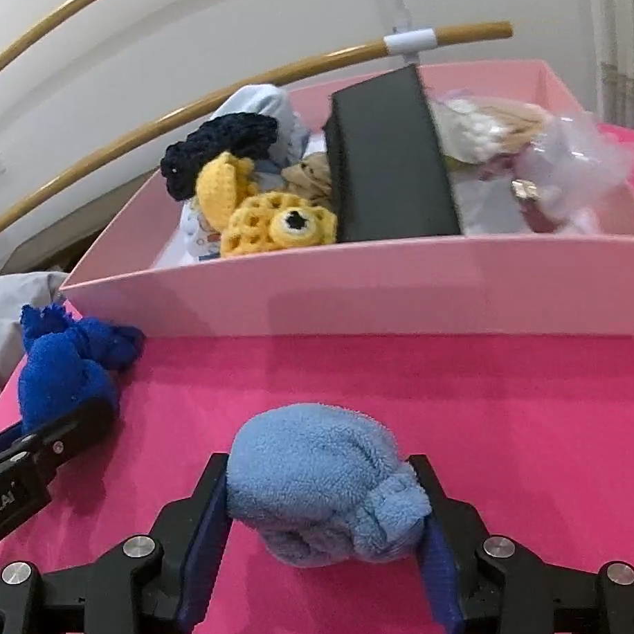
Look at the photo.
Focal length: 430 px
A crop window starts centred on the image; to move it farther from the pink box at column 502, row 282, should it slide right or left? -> left
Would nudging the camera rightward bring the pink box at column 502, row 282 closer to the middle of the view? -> yes
